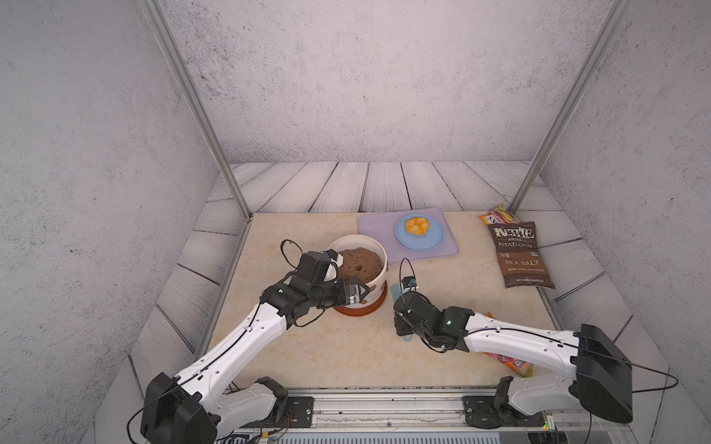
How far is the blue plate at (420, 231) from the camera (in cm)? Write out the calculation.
Endpoints: (396, 231), (445, 231)
True size ≈ 19.9 cm
Apparent size = 445 − 396 = 49 px
Focal length ≈ 280 px
Distance from the camera = focal length × true size ÷ apparent size = 280 × 19.9 ÷ 49 = 113.7 cm
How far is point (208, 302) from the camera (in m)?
0.977
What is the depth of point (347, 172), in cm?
111.4
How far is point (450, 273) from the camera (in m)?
1.033
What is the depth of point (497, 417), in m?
0.719
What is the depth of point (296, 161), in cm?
108.0
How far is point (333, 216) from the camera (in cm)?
122.5
